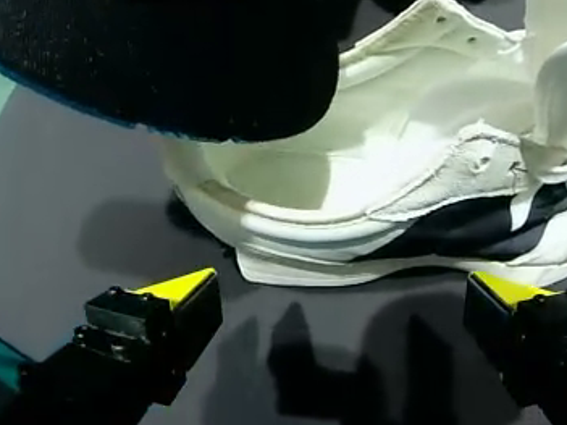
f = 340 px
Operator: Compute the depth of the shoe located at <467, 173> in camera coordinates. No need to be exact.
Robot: 0.09 m
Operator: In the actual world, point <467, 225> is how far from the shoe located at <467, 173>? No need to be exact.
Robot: 0.03 m
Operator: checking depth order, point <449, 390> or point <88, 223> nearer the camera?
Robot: point <449, 390>
